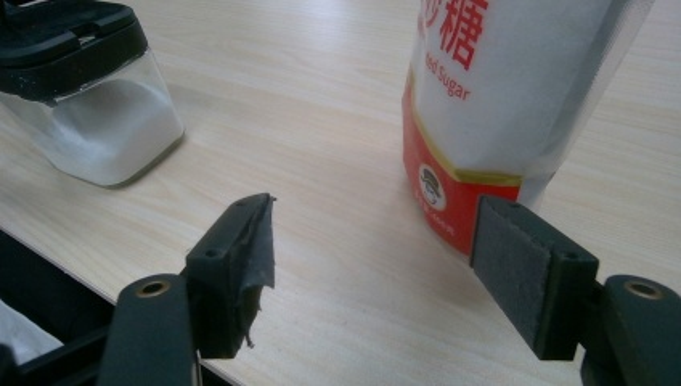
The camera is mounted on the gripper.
From the camera's viewpoint, the closer of the sugar bag at column 497, row 103 and the container at column 89, row 103 is the sugar bag.
In this photo, of point column 277, row 102 and point column 566, row 23, the one closer to the camera is point column 566, row 23.
The camera is separated from point column 660, row 81 by 280 mm.
In this image, the depth of point column 587, row 293 is roughly 68 mm.
Measured from the camera, point column 371, row 65 is 319 mm away.
